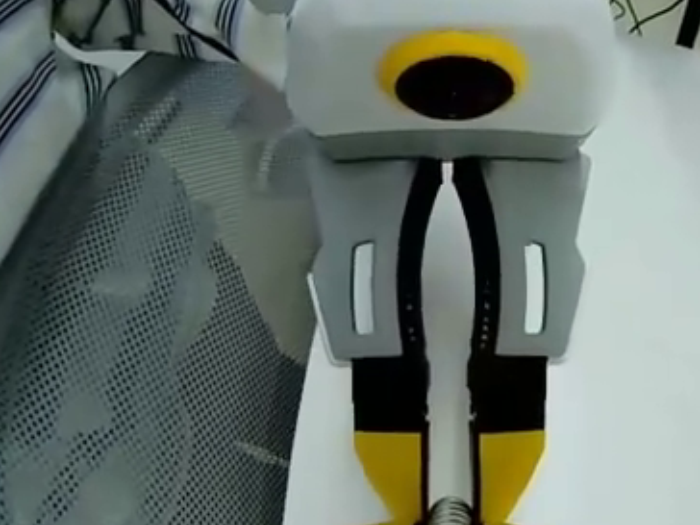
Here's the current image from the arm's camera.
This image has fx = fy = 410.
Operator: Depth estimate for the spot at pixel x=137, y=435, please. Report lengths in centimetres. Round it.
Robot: 18 centimetres
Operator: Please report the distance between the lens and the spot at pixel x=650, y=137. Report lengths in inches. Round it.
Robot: 11 inches
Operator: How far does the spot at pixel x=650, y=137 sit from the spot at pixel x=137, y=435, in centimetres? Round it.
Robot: 45 centimetres
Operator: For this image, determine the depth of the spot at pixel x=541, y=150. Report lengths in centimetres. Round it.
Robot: 10 centimetres
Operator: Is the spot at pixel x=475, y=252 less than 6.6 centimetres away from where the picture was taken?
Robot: No
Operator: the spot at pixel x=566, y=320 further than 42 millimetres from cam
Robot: Yes
